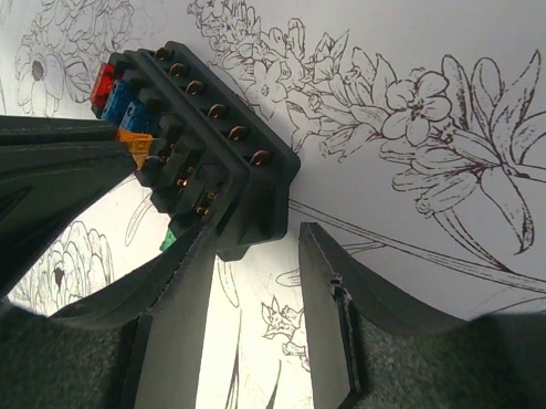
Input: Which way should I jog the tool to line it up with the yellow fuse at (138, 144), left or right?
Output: left
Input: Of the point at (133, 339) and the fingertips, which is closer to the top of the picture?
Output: the fingertips
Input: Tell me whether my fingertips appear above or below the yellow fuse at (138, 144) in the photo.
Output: below
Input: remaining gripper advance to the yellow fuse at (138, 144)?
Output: about 0.029 meters
